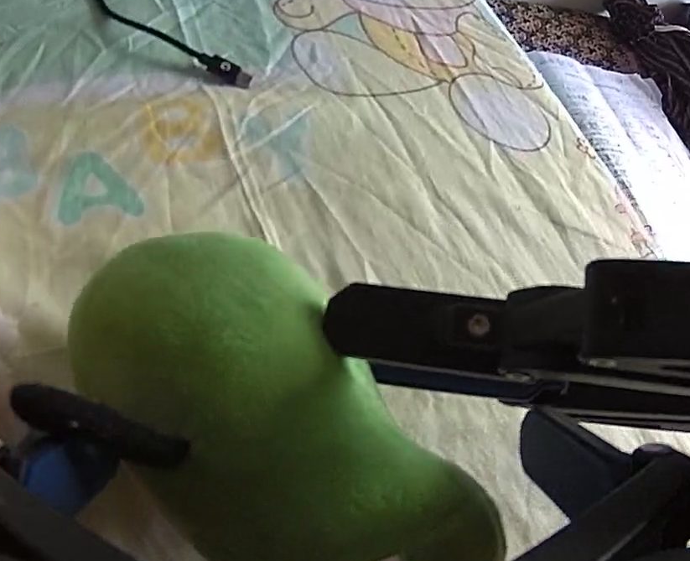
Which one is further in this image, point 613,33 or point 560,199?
point 613,33

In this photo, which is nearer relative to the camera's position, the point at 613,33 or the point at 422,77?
the point at 422,77

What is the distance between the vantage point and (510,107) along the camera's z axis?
0.357 meters

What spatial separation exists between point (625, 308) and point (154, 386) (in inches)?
3.74

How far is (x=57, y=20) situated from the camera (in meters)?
0.289

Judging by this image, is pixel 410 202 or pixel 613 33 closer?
pixel 410 202

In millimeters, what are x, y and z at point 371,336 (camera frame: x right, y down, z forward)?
(6, 12, 139)

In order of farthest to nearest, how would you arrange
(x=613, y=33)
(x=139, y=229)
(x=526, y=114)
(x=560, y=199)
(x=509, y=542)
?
1. (x=613, y=33)
2. (x=526, y=114)
3. (x=560, y=199)
4. (x=139, y=229)
5. (x=509, y=542)

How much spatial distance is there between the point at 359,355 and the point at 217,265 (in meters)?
0.040

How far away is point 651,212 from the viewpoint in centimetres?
53.4

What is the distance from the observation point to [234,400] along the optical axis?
126 millimetres

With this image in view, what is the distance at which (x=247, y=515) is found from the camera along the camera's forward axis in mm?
120

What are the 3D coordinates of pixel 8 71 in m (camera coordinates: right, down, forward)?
(-0.163, -0.101, 0.261)

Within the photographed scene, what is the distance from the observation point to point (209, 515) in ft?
0.403

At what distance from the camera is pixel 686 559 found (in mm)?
63

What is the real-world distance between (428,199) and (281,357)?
0.178m

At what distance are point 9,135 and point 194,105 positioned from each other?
3.45 inches

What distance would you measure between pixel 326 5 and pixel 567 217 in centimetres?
19.3

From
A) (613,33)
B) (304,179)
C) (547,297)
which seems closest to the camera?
(547,297)

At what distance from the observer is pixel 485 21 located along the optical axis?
16.03 inches

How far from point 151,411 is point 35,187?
0.493ft

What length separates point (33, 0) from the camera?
292mm

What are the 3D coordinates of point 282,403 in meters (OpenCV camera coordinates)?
(-0.013, 0.025, 0.127)
